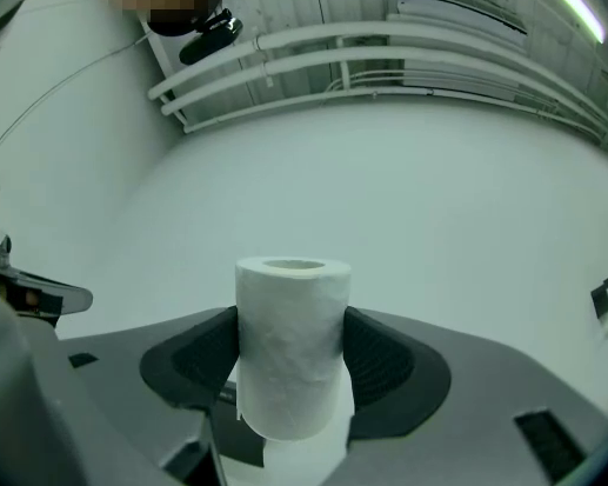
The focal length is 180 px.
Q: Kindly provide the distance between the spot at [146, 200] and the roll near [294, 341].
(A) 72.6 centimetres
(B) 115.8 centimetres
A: B
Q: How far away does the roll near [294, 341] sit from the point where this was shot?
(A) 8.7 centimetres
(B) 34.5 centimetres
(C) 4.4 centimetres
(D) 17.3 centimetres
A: A
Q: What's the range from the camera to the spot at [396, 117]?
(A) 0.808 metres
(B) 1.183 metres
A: A
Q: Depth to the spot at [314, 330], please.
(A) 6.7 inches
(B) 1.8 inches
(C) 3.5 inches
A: C
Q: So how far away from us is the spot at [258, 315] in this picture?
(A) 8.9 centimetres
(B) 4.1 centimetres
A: A
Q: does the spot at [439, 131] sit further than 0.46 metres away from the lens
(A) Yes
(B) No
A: A
